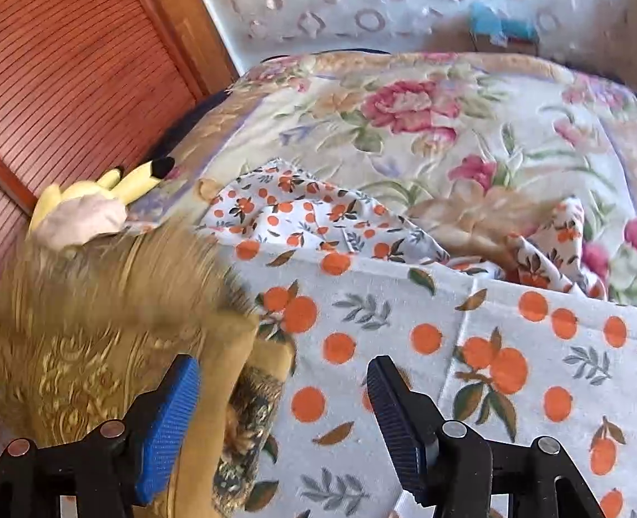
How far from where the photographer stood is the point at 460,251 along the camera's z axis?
1.525 feet

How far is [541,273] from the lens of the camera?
383 mm

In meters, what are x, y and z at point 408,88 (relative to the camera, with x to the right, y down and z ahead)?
(0.239, -0.440, 0.791)

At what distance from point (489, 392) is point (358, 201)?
44.8 cm

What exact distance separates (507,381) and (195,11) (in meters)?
2.021

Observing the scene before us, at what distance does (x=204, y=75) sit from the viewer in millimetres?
1108

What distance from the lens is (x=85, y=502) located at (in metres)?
0.042

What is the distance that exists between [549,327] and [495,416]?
71 millimetres

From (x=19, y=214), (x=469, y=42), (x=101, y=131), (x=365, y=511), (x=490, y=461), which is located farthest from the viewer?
(x=469, y=42)

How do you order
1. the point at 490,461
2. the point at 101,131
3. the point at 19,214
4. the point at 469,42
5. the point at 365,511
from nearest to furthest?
1. the point at 490,461
2. the point at 365,511
3. the point at 19,214
4. the point at 101,131
5. the point at 469,42

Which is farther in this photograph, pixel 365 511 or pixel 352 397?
pixel 352 397

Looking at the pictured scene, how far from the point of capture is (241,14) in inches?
58.00

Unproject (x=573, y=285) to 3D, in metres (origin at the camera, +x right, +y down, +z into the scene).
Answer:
(0.322, 0.028, 0.343)

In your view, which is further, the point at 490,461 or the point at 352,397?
the point at 352,397

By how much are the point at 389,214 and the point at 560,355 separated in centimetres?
40.3

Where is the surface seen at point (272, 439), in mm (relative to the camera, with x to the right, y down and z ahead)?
(-25, 104, 177)

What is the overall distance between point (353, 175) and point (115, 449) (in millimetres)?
619

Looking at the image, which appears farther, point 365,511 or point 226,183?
point 226,183

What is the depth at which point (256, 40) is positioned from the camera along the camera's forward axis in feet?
5.272

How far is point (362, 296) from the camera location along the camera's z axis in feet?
0.755

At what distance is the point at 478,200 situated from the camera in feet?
1.714

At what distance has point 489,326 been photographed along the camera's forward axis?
0.194 meters

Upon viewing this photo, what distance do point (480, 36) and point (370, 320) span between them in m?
1.510
